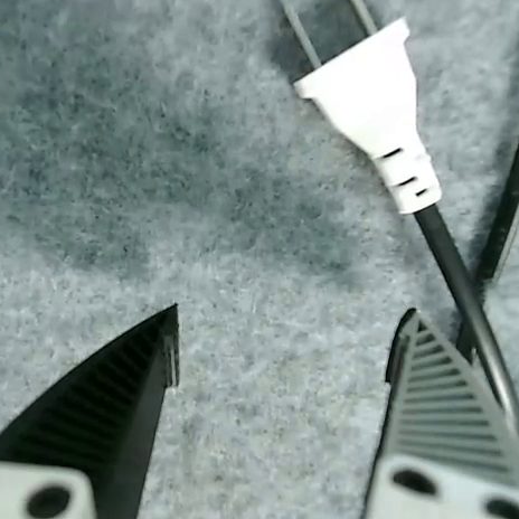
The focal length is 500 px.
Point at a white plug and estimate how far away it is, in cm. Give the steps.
Location: (364, 88)
Endpoints: (348, 50), (438, 200)
Apparent span = sqrt((438 - 348)**2 + (200 - 50)**2) = 175 px
Real span ~ 3.9 cm
Distance = focal length * real span / apparent span = 500 * 3.9 / 175 = 11.1 cm
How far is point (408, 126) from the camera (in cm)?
10.8
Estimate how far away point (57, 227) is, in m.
0.128
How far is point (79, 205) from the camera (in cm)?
12.6
